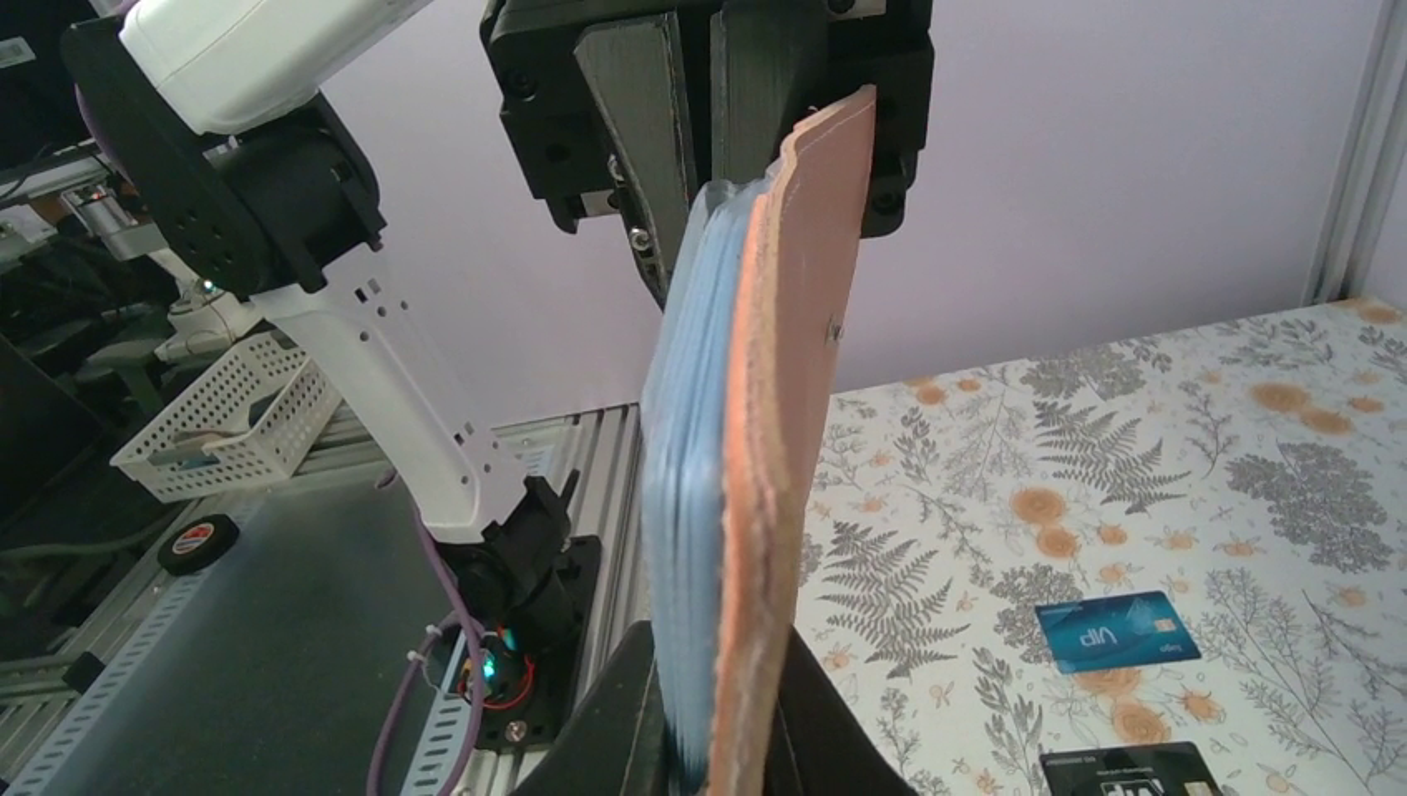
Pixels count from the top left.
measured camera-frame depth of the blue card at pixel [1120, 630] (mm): 469
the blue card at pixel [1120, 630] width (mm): 47
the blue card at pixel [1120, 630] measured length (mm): 87
